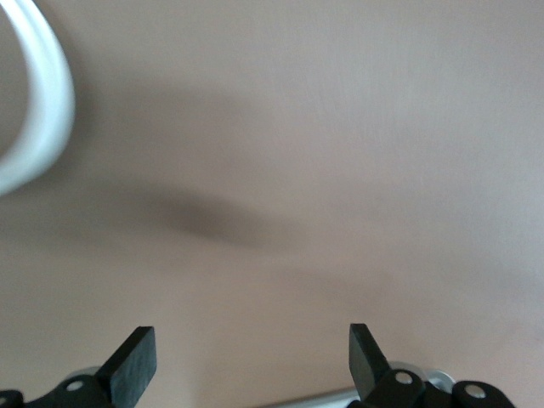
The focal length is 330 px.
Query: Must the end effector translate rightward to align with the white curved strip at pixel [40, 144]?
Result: nope
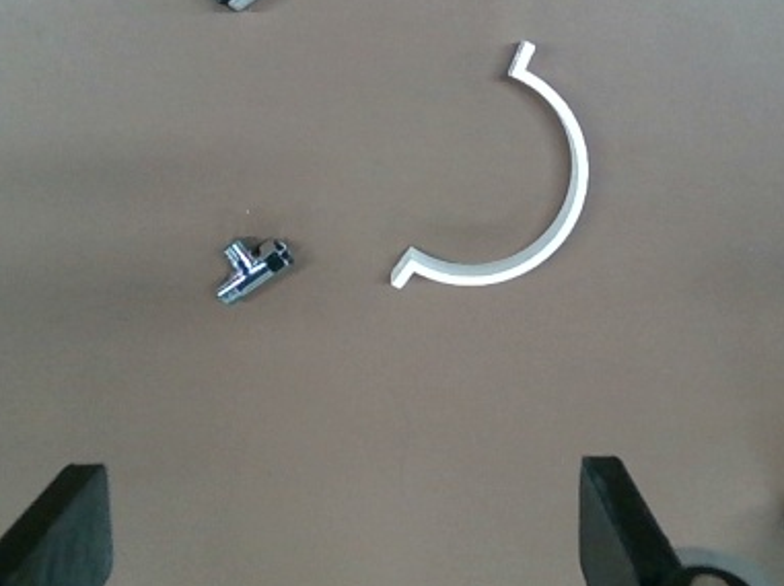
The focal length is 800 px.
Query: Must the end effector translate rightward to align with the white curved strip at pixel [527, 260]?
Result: yep
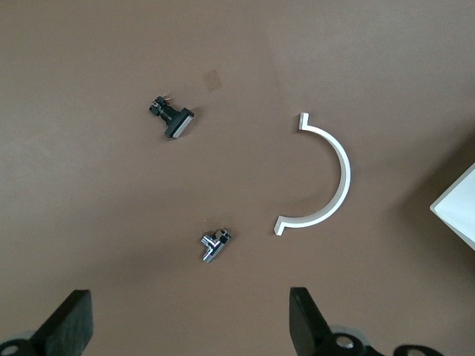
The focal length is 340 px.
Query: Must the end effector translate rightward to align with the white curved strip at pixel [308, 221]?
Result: yep
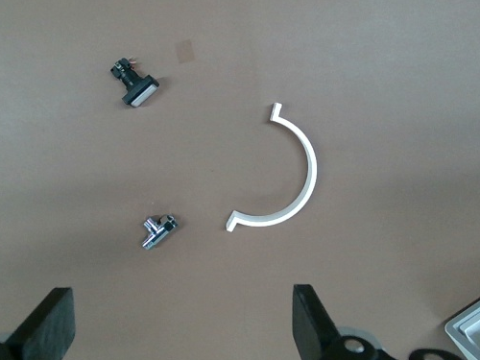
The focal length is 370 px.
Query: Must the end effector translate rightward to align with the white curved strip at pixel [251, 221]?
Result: yep
